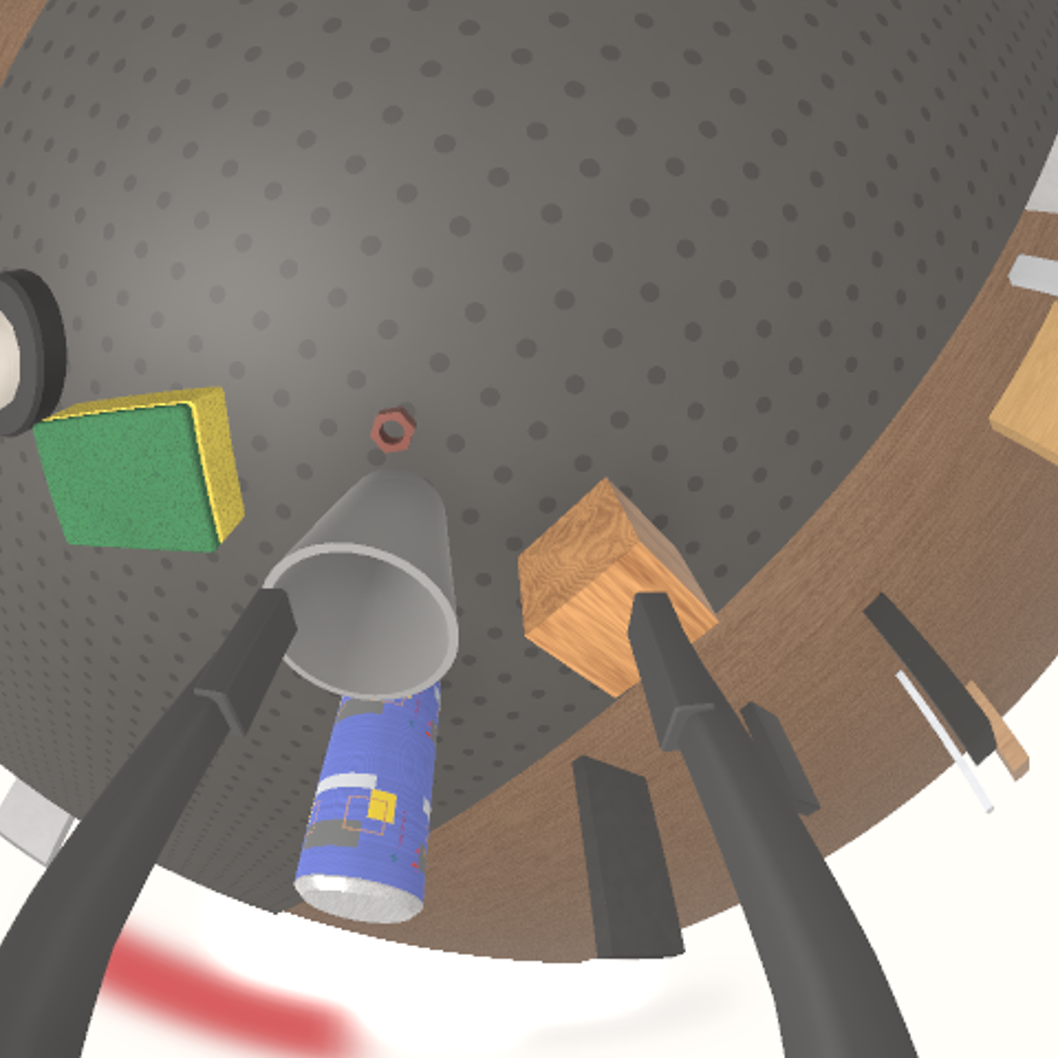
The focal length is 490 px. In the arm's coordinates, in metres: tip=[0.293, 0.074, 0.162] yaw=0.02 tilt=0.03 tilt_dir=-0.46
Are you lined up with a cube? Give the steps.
Cube: pixel (600, 585)
Where the gripper would land: (471, 441)
Offset right in the image ≈ 0.045 m
Offset up in the image ≈ -0.034 m
Image right, in the arm's axes = (cos(yaw), sin(yaw)) = (cos(0.02), sin(0.02)) = (1.000, 0.020)
Image up, in the arm's axes = (-sin(yaw), cos(yaw)) = (-0.020, 1.000)
Move = offset right × image right + offset up × image up = 0.045 × (1.000, 0.020) + (-0.034) × (-0.020, 1.000) = (0.046, -0.033) m
New position = tip + move = (0.293, 0.074) + (0.046, -0.033) = (0.339, 0.041) m
Length of the move = √(0.046² + (-0.033)²) = 0.057 m
Lined up (within 0.02 m)? 0.057 ≥ 0.02, so no
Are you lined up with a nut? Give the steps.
Nut: pixel (389, 439)
Where the gripper would land: (471, 441)
Offset right in the image ≈ -0.034 m
Offset up in the image ≈ 0.003 m
Image right, in the arm's axes = (cos(yaw), sin(yaw)) = (cos(0.02), sin(0.02)) = (1.000, 0.020)
Image up, in the arm's axes = (-sin(yaw), cos(yaw)) = (-0.020, 1.000)
Move = offset right × image right + offset up × image up = -0.034 × (1.000, 0.020) + 0.003 × (-0.020, 1.000) = (-0.034, 0.002) m
New position = tip + move = (0.293, 0.074) + (-0.034, 0.002) = (0.259, 0.076) m
Length of the move = √((-0.034)² + 0.002²) = 0.034 m
Lined up (within 0.02 m)? 0.034 ≥ 0.02, so no
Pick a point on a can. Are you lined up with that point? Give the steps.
Can: pixel (373, 810)
Where the gripper would land: (471, 441)
Offset right in the image ≈ -0.041 m
Offset up in the image ≈ -0.114 m
Image right, in the arm's axes = (cos(yaw), sin(yaw)) = (cos(0.02), sin(0.02)) = (1.000, 0.020)
Image up, in the arm's axes = (-sin(yaw), cos(yaw)) = (-0.020, 1.000)
Move = offset right × image right + offset up × image up = -0.041 × (1.000, 0.020) + (-0.114) × (-0.020, 1.000) = (-0.039, -0.115) m
New position = tip + move = (0.293, 0.074) + (-0.039, -0.115) = (0.254, -0.041) m
Length of the move = √((-0.039)² + (-0.115)²) = 0.121 m
Lined up (within 0.02 m)? 0.121 ≥ 0.02, so no
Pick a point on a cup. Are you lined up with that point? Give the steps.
Cup: pixel (371, 600)
Where the gripper would land: (471, 441)
Offset right in the image ≈ -0.043 m
Offset up in the image ≈ -0.057 m
Image right, in the arm's axes = (cos(yaw), sin(yaw)) = (cos(0.02), sin(0.02)) = (1.000, 0.020)
Image up, in the arm's axes = (-sin(yaw), cos(yaw)) = (-0.020, 1.000)
Move = offset right × image right + offset up × image up = -0.043 × (1.000, 0.020) + (-0.057) × (-0.020, 1.000) = (-0.042, -0.058) m
New position = tip + move = (0.293, 0.074) + (-0.042, -0.058) = (0.251, 0.016) m
Length of the move = √((-0.042)² + (-0.058)²) = 0.072 m
Lined up (within 0.02 m)? 0.072 ≥ 0.02, so no
